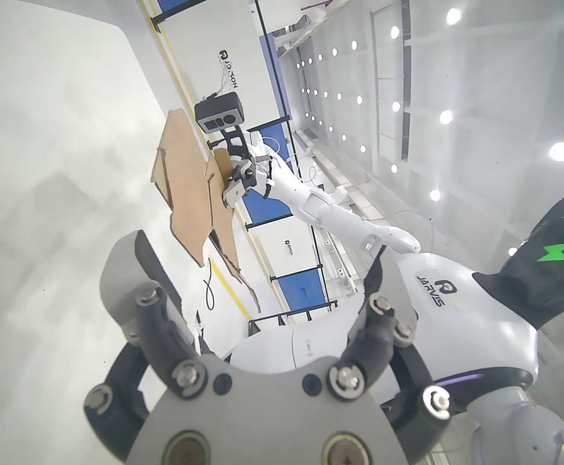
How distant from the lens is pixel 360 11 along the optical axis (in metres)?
4.06

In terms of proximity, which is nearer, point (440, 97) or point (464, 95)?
point (464, 95)

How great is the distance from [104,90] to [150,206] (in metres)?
0.23

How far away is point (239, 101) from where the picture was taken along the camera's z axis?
0.29m

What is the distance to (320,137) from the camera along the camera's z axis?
23.093ft

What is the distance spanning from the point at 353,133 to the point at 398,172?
1858mm

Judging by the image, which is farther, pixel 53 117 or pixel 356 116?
pixel 356 116

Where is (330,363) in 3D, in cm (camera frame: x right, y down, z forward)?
(1.8, 3.7, 6.0)

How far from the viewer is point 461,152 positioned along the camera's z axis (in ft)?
10.75

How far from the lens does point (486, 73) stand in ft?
8.29

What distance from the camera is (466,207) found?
11.362 feet

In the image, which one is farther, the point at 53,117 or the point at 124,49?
the point at 124,49

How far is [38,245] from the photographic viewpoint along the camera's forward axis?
21.1 cm

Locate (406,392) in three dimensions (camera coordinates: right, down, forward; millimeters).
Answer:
(44, 50, 64)

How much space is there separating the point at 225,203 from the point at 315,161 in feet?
23.12

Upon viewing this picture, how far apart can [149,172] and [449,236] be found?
16.987 ft

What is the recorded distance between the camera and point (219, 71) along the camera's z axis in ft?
8.09

